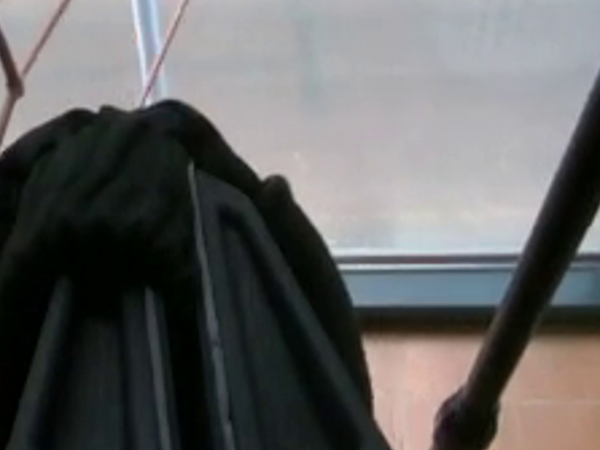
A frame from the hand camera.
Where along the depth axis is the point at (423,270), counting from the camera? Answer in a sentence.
The point at (423,270) sits 1.55 m from the camera.
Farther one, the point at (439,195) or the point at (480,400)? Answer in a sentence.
Between the point at (439,195) and the point at (480,400), the greater distance from the camera belongs to the point at (439,195).
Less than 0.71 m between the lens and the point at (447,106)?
no
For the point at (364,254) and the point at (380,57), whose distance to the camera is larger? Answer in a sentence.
From the camera's viewpoint, the farther of the point at (364,254) and the point at (380,57) is the point at (364,254).
